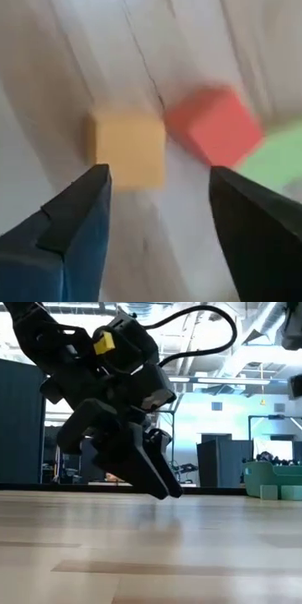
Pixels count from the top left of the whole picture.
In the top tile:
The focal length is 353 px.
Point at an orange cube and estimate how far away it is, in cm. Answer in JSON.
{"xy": [127, 148], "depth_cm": 14.7}
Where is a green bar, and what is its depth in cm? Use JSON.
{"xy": [289, 153], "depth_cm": 18.2}
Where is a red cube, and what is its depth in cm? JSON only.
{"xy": [213, 125], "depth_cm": 15.3}
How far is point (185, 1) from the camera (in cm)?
17.1
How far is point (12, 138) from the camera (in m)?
0.165
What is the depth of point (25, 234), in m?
0.063
